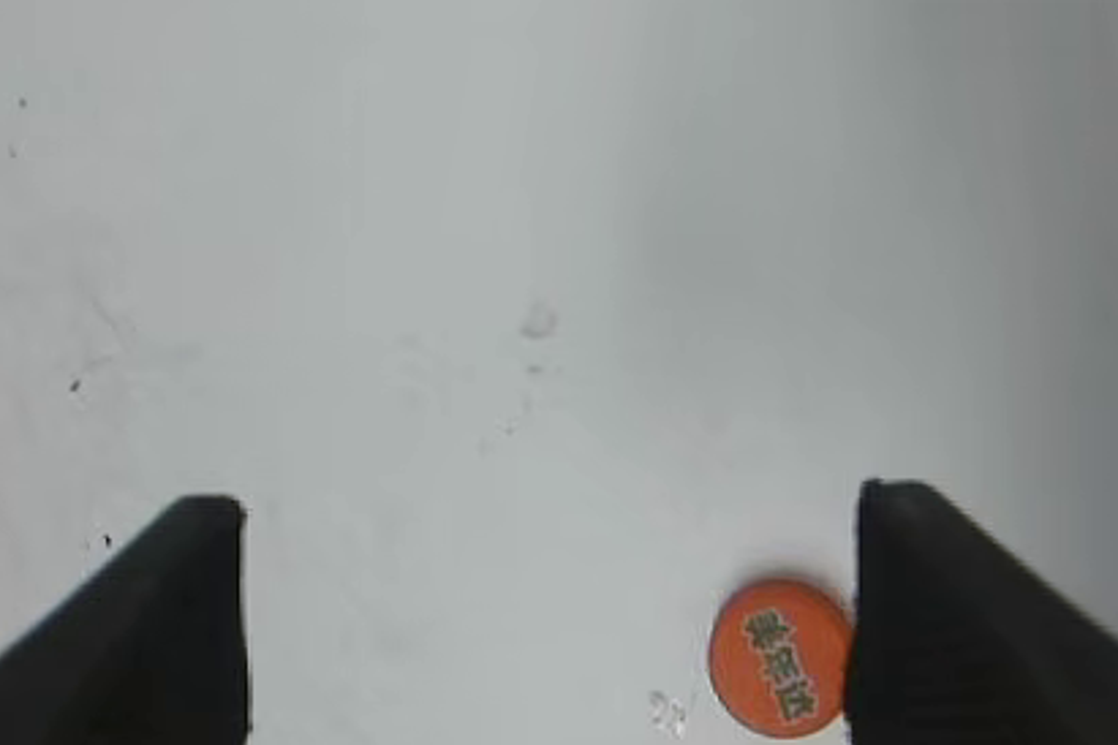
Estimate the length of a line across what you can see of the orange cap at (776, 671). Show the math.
True size: about 3.1 cm
Edges: (767, 736), (790, 577)
Size in pixels = sqrt((790 - 767)^2 + (736 - 577)^2) = 161 px
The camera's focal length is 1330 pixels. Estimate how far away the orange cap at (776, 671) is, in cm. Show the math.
Depth = focal length * true size / size in pixels = 1330 * 3.1 / 161 = 25.6 cm
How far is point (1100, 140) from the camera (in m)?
0.258
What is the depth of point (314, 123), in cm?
29.2
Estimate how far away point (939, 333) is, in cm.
26.5
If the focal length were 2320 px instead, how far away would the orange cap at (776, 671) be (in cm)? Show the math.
Depth = focal length * true size / size in pixels = 2320 * 3.1 / 161 = 44.7 cm
